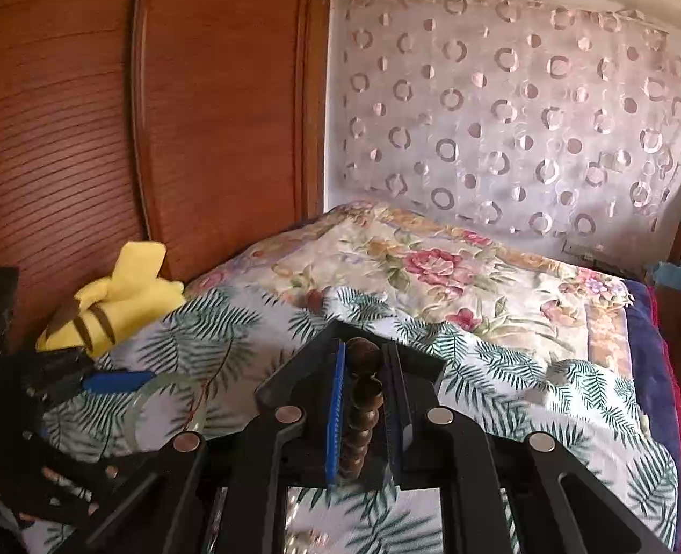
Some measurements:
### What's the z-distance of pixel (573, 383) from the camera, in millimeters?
582

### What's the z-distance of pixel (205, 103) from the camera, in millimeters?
867

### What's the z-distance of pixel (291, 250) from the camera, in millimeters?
1100

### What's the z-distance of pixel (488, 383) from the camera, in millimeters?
637

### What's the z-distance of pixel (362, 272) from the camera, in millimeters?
1069

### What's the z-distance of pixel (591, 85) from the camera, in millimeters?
1182

